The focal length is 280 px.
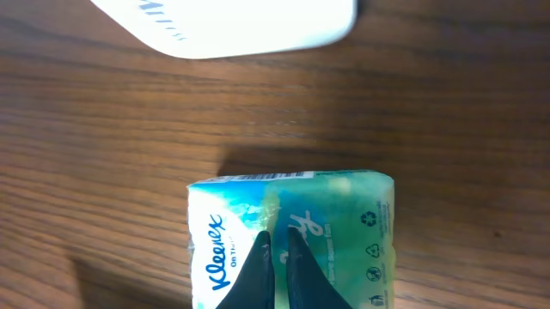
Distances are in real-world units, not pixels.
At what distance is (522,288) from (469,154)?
1.99 inches

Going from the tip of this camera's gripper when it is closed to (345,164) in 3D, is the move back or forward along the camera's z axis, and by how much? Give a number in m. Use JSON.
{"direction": "forward", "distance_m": 0.021}

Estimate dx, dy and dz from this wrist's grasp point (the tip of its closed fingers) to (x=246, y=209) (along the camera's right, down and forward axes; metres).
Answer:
(-0.009, -0.015, 0.004)

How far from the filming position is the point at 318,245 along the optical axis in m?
0.091

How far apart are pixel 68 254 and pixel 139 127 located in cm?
8.7

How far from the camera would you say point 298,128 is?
0.121 metres

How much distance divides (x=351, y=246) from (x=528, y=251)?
0.216 ft

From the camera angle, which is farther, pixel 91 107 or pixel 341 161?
pixel 91 107

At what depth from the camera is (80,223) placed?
0.510ft

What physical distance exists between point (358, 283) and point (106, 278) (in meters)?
0.135

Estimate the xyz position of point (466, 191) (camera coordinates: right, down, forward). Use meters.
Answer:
(0.073, 0.014, 0.103)

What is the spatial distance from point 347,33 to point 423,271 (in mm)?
100

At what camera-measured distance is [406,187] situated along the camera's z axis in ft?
0.359

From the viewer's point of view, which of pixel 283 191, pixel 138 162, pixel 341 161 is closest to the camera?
pixel 283 191

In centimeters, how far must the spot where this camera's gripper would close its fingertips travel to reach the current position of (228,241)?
1.7

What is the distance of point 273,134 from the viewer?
0.124 m

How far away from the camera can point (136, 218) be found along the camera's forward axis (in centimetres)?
14.5

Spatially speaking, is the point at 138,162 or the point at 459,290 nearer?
the point at 459,290

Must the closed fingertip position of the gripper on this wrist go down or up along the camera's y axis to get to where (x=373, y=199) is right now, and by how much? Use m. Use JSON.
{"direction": "up", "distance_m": 0.020}

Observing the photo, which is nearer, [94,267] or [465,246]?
[465,246]

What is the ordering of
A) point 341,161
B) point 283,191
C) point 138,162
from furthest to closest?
point 138,162 > point 341,161 > point 283,191

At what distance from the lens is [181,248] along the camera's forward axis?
0.137m

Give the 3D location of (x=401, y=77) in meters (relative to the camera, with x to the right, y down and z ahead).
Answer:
(0.051, -0.030, 0.110)

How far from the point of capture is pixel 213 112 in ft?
0.435

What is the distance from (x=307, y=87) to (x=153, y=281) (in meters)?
0.123

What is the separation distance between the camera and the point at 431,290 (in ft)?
0.349

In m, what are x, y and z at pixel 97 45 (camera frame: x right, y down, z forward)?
(-0.096, -0.060, 0.152)
